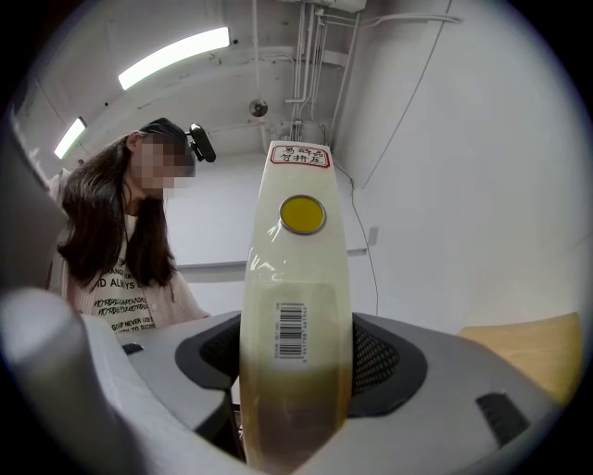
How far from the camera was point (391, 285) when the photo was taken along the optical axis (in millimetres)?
984

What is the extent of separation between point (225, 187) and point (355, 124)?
1.603 meters

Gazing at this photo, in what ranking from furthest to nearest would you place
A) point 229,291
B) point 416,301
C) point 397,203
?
point 229,291 → point 397,203 → point 416,301

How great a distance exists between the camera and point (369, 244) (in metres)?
1.225

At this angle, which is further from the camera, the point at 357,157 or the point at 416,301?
the point at 357,157

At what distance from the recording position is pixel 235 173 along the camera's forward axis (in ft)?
5.022

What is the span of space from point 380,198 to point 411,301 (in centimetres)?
86.4

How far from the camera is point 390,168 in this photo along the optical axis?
3.027 ft

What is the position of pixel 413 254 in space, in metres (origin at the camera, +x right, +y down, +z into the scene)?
(0.795, 0.114, 0.792)

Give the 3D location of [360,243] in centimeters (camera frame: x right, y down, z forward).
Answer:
(58.5, 5.2, 122.5)

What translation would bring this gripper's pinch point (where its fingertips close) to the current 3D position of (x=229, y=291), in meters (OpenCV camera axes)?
(-0.603, 0.428, 1.024)

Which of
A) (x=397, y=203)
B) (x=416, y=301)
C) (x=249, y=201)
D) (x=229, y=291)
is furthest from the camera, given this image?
(x=249, y=201)

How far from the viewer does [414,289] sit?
0.764 meters

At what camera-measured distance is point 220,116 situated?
1151 mm

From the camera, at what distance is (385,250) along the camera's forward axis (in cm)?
106.8

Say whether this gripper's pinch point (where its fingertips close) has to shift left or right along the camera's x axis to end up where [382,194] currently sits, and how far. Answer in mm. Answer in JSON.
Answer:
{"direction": "right", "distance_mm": 735}

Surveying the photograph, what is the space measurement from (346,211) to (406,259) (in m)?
0.723

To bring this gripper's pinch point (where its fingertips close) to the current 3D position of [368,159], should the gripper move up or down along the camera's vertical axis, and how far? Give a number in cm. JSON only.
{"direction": "up", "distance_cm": 80.6}

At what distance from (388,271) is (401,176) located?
74.8 centimetres

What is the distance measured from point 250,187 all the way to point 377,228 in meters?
1.365

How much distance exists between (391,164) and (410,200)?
343 mm

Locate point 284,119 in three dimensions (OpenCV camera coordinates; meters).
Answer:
(-0.142, -1.329, 1.283)

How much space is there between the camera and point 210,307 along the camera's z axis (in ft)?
3.490

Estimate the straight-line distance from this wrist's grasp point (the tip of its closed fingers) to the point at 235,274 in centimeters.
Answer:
124.5

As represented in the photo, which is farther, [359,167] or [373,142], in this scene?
[359,167]

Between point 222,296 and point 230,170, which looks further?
point 230,170

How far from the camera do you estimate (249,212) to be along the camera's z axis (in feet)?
4.396
